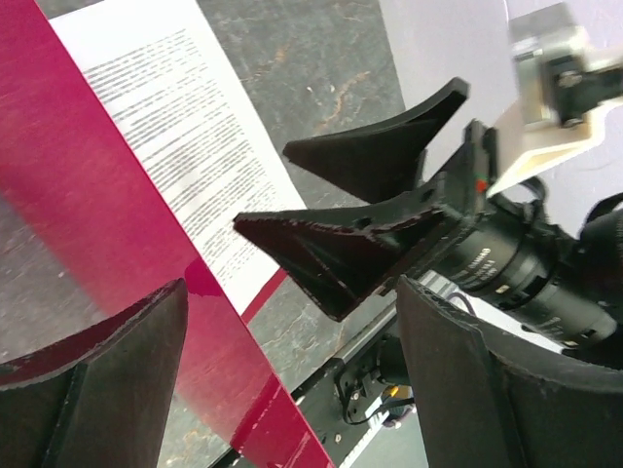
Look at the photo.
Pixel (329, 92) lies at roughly 567 mm from the camera.
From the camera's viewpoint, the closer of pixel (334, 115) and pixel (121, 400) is pixel (121, 400).
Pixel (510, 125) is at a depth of 202 mm.
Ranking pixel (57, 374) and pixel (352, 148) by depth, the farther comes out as pixel (352, 148).
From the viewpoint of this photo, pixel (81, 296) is 320 mm away.
